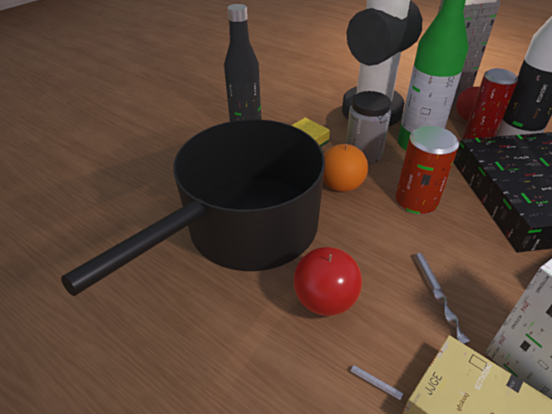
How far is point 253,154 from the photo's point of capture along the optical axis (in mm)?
667

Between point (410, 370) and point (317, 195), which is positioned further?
point (317, 195)

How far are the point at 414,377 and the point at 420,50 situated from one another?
1.565 feet

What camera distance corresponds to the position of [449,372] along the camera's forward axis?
1.381 ft

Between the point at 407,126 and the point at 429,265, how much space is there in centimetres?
27.6

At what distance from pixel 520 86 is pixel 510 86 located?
45mm

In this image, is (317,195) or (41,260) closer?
(317,195)

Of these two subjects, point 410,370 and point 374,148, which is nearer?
point 410,370

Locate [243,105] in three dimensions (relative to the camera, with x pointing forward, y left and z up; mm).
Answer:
(735, 58, 180)

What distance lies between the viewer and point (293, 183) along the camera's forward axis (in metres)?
0.677

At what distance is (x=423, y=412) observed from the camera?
0.398 m

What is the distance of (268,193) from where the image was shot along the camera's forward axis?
673mm

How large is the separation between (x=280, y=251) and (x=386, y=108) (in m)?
0.296

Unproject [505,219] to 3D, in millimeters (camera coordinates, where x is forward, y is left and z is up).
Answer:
(595, -331, -17)

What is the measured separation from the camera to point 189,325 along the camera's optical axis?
1.667 ft

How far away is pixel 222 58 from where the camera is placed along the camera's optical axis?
1.054m

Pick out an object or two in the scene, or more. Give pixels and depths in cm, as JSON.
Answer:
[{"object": "pot", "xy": [234, 181], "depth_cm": 69.6}, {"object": "bottle", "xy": [439, 59], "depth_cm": 62.9}, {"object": "jar", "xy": [369, 124], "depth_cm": 66.7}]

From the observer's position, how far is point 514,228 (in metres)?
0.579
